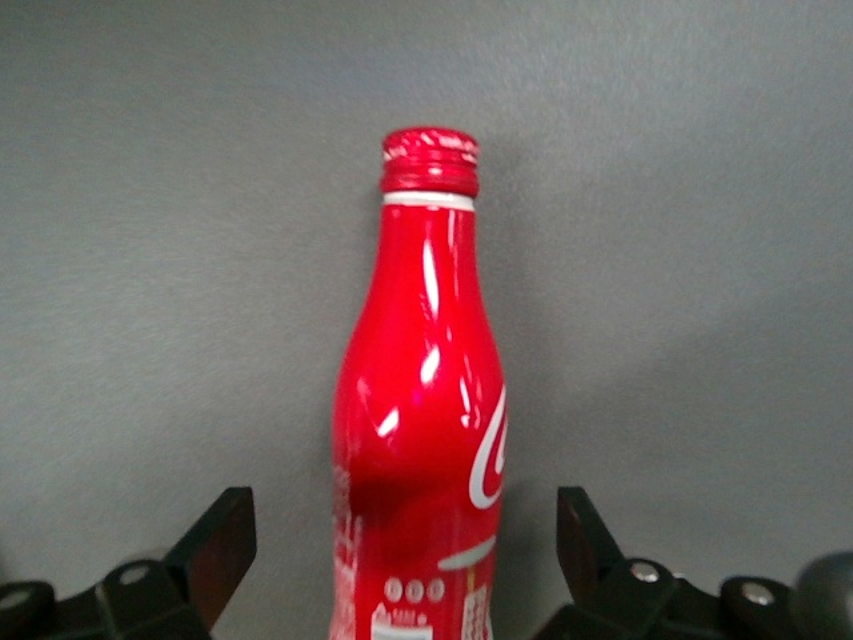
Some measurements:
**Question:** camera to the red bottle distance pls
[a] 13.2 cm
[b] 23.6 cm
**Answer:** [a] 13.2 cm

